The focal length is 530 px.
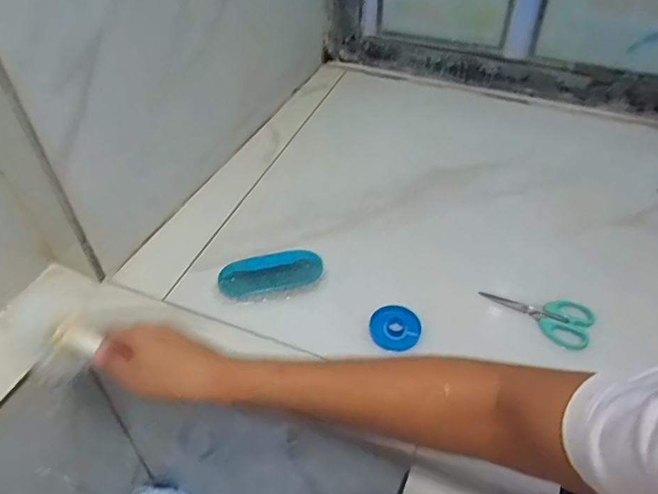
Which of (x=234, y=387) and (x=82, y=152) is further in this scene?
(x=82, y=152)

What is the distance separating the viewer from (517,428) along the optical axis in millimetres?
350

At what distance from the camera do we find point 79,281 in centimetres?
63.2

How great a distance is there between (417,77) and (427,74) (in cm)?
1.9

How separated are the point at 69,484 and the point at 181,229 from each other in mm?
394

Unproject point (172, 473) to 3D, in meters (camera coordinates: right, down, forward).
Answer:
(-0.246, 0.355, 0.829)

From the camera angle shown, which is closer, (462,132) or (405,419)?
(405,419)

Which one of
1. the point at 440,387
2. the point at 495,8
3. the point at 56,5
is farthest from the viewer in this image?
the point at 495,8

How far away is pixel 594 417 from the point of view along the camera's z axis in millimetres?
280

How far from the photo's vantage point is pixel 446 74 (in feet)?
3.076

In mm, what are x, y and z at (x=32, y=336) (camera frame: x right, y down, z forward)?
(-333, 100, 593)

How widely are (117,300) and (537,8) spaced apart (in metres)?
0.735

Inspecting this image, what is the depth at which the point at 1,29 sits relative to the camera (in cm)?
53.2

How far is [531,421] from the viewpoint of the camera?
0.345 meters

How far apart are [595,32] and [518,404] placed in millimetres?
713

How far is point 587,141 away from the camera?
0.916 m

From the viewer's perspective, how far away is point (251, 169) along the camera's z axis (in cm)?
85.8

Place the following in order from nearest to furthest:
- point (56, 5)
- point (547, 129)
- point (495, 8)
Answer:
point (56, 5)
point (495, 8)
point (547, 129)

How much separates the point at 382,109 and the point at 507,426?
75.4 centimetres

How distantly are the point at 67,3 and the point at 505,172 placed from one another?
58.3cm

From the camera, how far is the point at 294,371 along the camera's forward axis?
0.391 m

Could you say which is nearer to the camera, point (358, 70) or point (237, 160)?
point (237, 160)

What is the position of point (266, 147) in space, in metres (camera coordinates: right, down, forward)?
(-0.102, -0.161, 0.852)
